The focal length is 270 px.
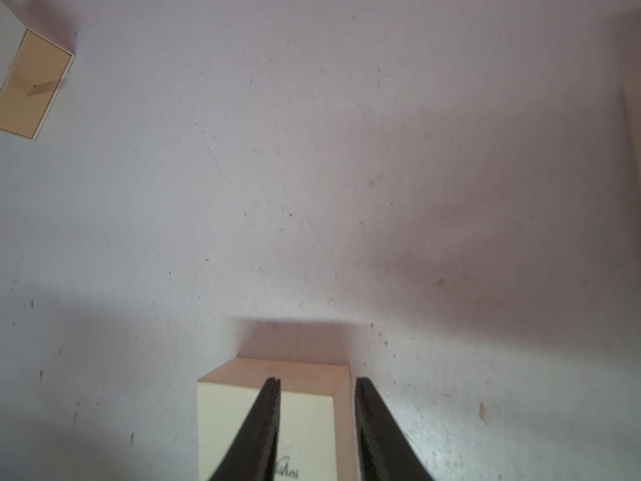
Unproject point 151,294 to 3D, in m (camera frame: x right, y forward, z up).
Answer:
(-0.130, 0.205, -0.038)

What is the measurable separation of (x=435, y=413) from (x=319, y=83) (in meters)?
0.191

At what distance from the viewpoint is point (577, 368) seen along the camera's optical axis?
0.413ft

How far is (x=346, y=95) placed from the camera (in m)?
0.167

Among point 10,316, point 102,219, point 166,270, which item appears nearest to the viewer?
point 166,270

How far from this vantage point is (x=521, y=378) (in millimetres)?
132

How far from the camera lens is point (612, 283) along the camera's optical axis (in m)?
0.123

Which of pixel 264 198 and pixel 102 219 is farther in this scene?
pixel 102 219

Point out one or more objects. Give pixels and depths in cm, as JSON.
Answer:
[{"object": "closed cream box", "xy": [11, 70], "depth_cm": 22.6}]

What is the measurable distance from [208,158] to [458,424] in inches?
8.55

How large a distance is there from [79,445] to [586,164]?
0.390 m

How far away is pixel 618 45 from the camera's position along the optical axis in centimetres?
12.8

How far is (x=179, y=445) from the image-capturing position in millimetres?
190

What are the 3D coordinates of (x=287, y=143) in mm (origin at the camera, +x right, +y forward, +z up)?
(-22, 177, 59)

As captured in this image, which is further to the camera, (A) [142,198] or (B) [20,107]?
(B) [20,107]

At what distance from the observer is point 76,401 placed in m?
0.224

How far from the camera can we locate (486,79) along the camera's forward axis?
144mm

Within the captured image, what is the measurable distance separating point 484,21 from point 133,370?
1.038ft
